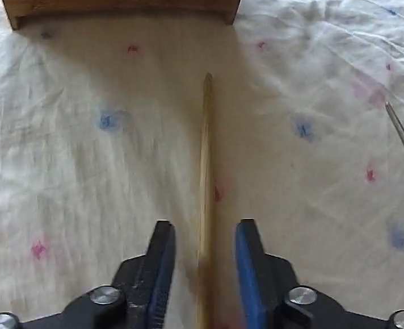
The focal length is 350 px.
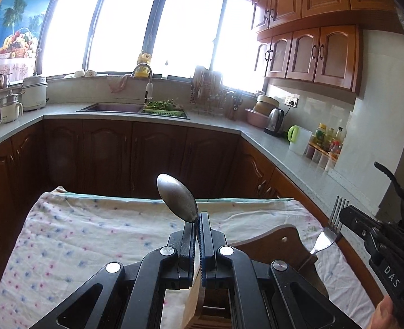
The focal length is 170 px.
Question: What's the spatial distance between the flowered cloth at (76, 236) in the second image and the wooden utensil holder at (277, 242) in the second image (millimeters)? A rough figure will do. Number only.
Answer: 338

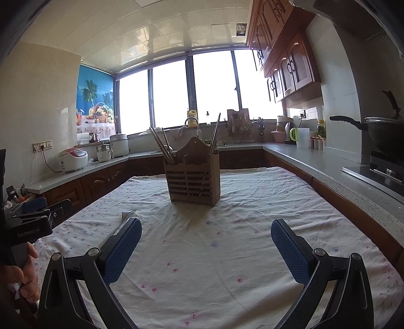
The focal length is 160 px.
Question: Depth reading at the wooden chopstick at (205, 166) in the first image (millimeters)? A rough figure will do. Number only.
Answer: 154

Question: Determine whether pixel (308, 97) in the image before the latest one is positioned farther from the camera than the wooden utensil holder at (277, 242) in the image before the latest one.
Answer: yep

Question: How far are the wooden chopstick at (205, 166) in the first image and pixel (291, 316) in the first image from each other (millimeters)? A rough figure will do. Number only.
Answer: 86

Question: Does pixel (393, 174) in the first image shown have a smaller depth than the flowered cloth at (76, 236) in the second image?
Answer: yep

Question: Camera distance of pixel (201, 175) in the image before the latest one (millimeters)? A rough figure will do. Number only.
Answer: 1262

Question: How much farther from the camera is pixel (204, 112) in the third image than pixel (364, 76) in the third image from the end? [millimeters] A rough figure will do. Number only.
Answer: 1859

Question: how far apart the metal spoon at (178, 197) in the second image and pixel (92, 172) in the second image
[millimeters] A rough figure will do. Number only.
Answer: 1230

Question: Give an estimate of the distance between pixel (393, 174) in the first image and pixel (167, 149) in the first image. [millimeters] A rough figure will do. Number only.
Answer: 120

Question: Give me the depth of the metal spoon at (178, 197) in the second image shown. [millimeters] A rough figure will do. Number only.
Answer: 113

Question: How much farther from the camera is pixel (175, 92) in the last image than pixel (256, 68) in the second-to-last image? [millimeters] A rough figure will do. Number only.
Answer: 619

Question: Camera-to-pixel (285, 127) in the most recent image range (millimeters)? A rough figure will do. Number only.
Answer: 1382

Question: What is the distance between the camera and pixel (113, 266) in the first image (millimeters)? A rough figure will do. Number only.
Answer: 129

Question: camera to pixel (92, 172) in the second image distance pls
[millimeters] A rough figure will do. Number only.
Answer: 1076

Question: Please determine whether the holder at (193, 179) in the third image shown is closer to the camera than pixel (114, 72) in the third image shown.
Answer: yep

